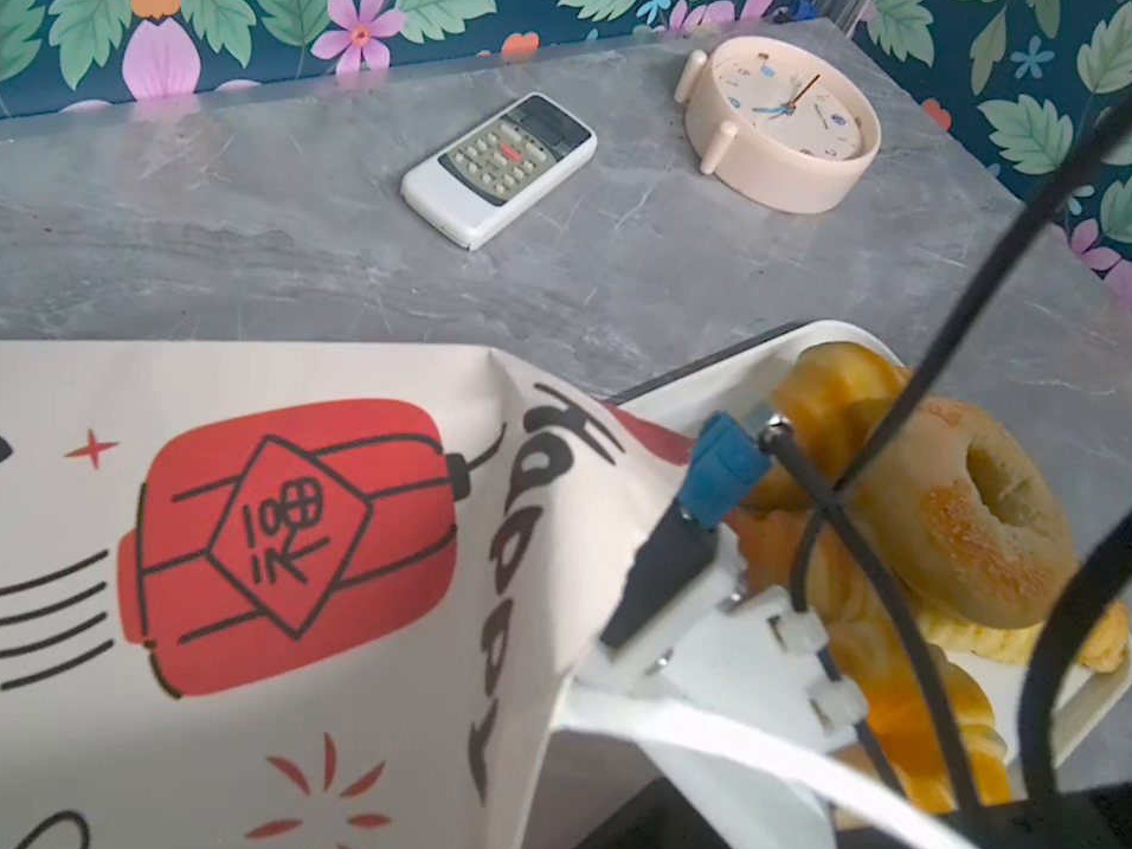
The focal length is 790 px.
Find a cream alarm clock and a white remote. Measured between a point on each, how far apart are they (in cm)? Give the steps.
Cream alarm clock: at (780, 119), depth ≈ 51.6 cm
White remote: at (480, 182), depth ≈ 43.4 cm
Gap in the image plane ≈ 20.8 cm
Depth gap = 51.6 − 43.4 = 8.2 cm
Total distance = √(gap in the image plane² + depth gap²) = √(20.8² + 8.2²) = 22.4 cm
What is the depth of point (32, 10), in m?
0.389
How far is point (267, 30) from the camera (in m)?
0.460
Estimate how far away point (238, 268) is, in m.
0.383
